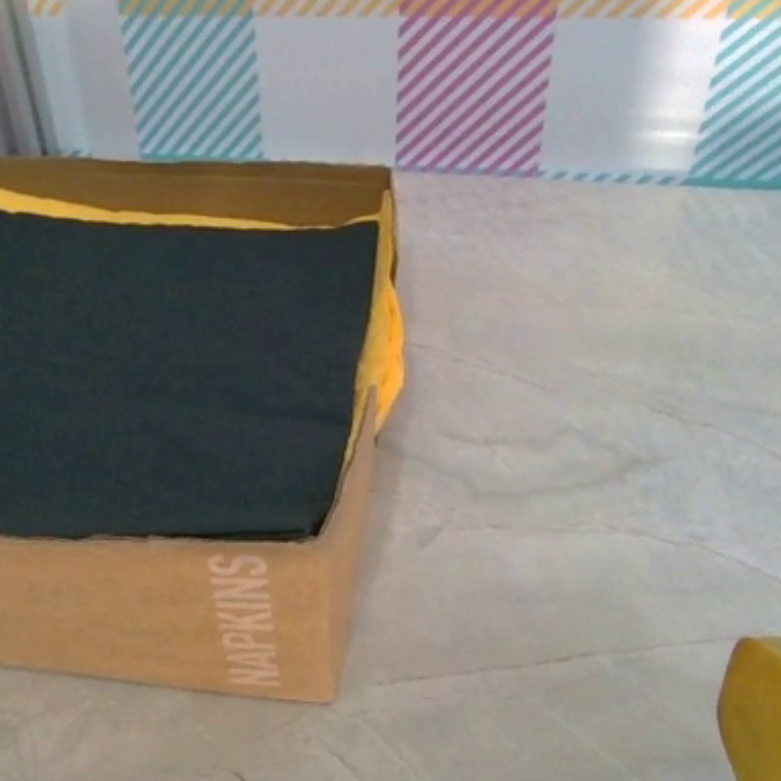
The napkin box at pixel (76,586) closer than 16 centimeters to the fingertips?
Yes.
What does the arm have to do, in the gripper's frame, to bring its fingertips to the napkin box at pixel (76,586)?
Left 5.2 centimeters, down 4.6 centimeters and forward 7.2 centimeters.
